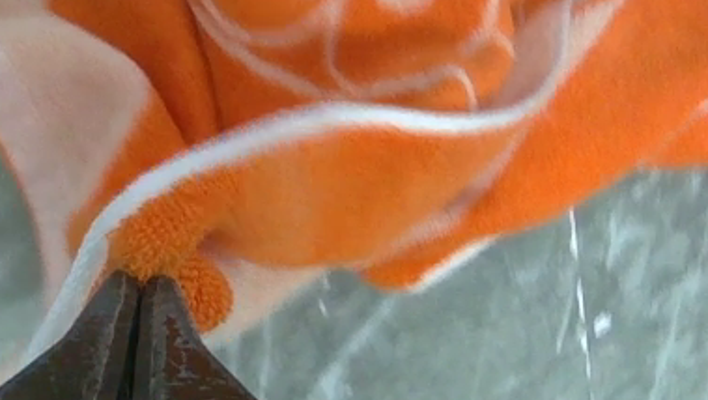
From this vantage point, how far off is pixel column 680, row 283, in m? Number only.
0.375
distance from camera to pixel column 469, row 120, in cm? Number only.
23.3
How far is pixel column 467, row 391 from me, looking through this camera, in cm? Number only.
33.9
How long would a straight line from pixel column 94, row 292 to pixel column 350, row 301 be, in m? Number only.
0.191
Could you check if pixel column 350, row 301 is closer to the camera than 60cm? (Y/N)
Y
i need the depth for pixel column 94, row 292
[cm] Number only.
12.6
